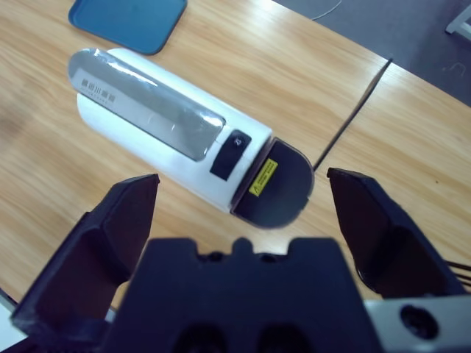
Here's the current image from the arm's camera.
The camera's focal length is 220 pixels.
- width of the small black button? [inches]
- 0.8 in
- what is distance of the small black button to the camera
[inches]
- 8.1 in
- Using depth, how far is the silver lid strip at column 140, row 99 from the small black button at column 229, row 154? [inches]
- 4.0 in
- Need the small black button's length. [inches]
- 1.9 in
